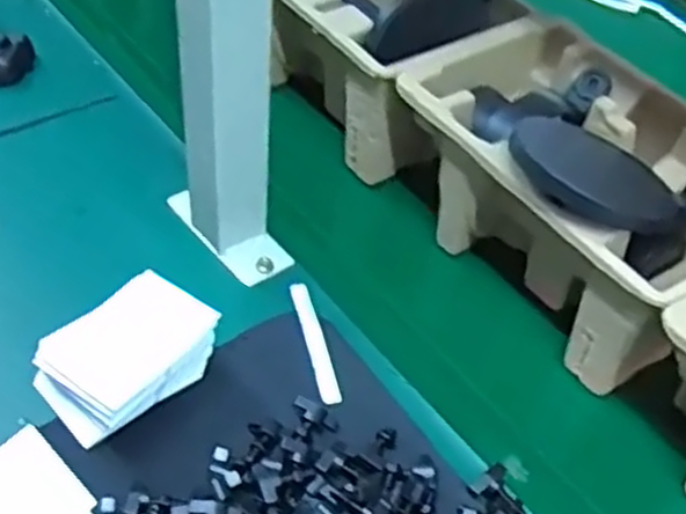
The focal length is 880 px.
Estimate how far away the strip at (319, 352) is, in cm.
54.4
